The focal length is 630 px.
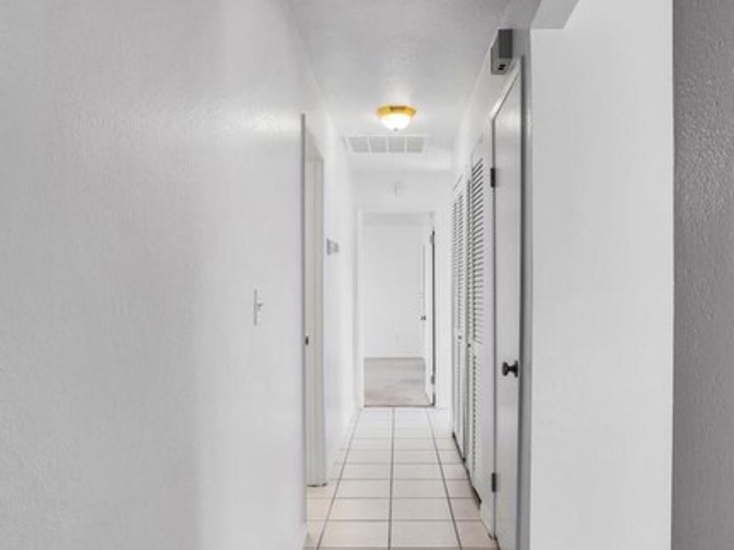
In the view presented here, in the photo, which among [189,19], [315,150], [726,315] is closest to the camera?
[726,315]

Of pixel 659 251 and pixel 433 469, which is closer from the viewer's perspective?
pixel 659 251

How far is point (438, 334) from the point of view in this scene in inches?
250

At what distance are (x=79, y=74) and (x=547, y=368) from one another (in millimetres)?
1775

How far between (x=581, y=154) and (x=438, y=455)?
2964 mm

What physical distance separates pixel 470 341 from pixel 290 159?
6.06 feet

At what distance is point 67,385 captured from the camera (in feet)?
2.97

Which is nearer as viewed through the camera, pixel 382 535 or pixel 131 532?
pixel 131 532

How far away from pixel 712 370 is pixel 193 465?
110cm

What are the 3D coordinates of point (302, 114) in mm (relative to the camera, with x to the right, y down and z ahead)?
(-315, -782, 3129)

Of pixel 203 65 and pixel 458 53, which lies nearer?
pixel 203 65

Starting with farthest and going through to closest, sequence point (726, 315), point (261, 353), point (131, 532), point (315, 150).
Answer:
point (315, 150) > point (261, 353) > point (131, 532) > point (726, 315)

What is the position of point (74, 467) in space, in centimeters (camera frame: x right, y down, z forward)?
(-43, 28, 92)

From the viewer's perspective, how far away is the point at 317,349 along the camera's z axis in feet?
12.9

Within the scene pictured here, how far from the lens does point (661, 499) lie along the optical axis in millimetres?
2212

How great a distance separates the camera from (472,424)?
12.9 feet

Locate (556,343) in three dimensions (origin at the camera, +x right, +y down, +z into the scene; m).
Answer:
(0.68, 0.24, 2.22)

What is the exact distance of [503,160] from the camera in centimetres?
277

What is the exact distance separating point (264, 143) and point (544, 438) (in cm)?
145

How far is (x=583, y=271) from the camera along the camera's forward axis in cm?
223

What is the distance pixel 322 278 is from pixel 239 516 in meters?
2.27

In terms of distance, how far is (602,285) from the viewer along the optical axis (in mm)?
2227

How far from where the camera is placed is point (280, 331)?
98.5 inches
